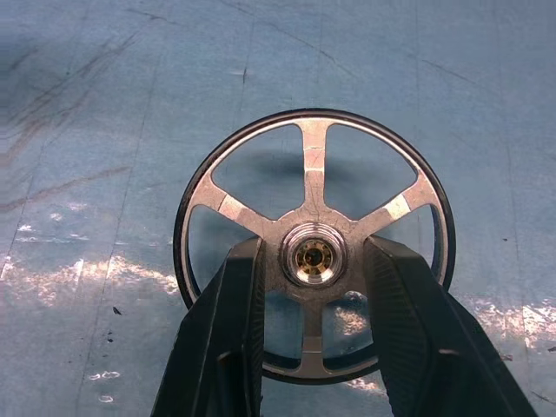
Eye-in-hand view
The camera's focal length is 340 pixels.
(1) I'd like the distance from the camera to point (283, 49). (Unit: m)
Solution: 0.160 metres
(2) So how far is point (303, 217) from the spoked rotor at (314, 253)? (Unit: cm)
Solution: 1.0 centimetres
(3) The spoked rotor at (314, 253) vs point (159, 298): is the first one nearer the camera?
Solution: yes
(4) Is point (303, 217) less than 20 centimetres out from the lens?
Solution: yes
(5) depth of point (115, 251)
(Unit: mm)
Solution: 129 millimetres
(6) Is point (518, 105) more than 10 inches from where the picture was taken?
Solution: no
